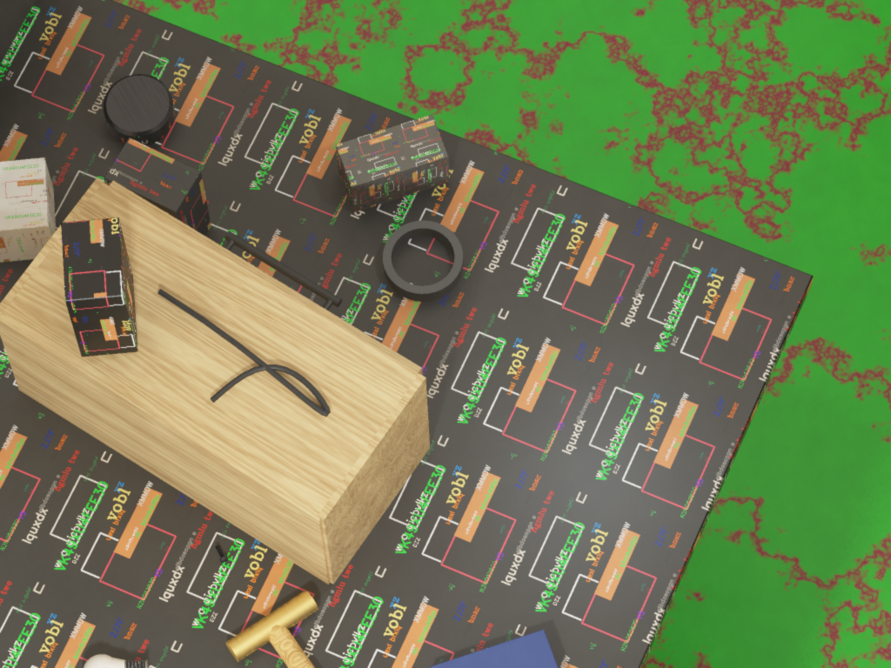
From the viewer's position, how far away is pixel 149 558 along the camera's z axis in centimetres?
416.2

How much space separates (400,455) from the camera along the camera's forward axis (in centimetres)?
410.0

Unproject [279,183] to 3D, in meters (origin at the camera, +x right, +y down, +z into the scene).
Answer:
(-0.202, -0.182, 4.347)

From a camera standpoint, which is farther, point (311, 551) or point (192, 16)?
point (192, 16)

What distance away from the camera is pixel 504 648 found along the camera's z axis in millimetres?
4087

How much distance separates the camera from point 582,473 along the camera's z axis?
4194mm

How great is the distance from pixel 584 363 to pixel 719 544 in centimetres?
73.5

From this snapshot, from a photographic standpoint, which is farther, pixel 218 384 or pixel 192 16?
pixel 192 16

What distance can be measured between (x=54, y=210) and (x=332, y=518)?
61.1 centimetres

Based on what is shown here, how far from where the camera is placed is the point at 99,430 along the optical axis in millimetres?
4184

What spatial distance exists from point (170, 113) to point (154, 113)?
20 mm

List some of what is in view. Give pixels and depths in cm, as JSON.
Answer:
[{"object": "box", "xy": [392, 163], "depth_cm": 427.3}]

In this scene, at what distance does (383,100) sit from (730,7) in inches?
20.78

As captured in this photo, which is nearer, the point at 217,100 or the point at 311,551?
the point at 311,551

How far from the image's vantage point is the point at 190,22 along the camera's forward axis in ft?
17.172

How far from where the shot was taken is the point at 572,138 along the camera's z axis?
514.9 centimetres

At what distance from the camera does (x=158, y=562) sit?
4.161 metres

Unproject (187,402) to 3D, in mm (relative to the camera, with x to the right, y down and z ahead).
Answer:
(-289, 76, 4002)
